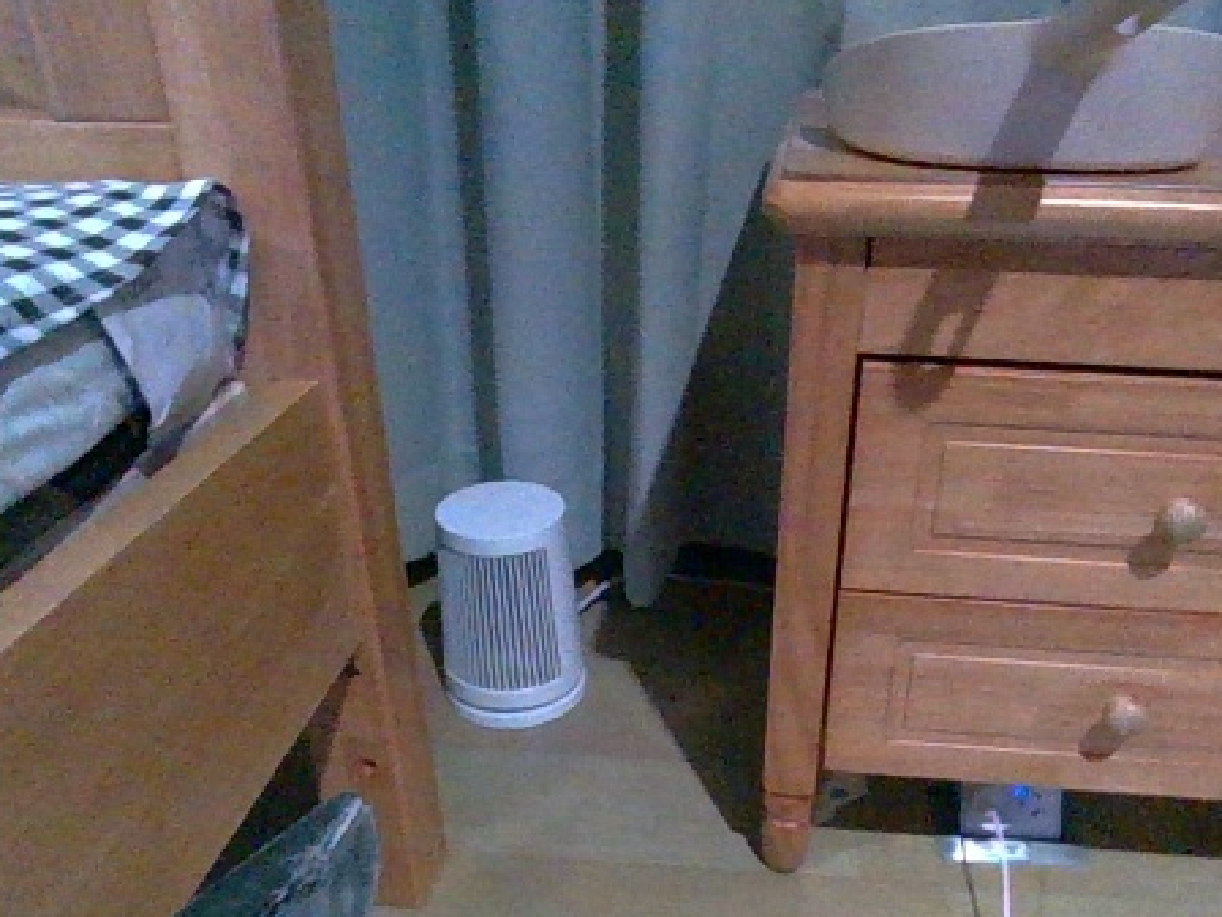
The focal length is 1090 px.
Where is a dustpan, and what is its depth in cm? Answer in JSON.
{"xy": [1035, 88], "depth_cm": 53.4}
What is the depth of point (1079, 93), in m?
0.528
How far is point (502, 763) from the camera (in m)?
0.932
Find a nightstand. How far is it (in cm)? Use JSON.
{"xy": [1174, 466], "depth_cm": 62.1}
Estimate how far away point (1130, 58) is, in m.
0.521
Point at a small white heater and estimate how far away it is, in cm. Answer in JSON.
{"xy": [507, 608], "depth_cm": 89.3}
